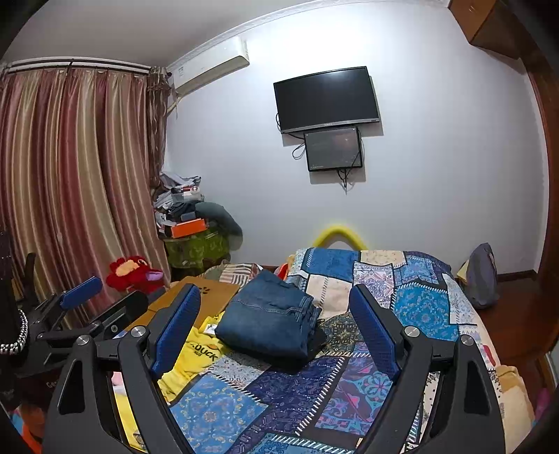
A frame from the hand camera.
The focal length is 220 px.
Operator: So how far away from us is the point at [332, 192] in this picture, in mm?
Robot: 1523 mm
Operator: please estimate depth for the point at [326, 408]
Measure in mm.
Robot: 295 mm
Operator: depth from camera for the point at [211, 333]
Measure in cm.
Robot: 57.5 cm
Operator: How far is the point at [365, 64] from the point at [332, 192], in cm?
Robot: 105.4 cm
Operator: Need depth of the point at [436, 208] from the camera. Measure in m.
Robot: 1.218 m
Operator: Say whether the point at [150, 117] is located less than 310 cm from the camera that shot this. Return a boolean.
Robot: true
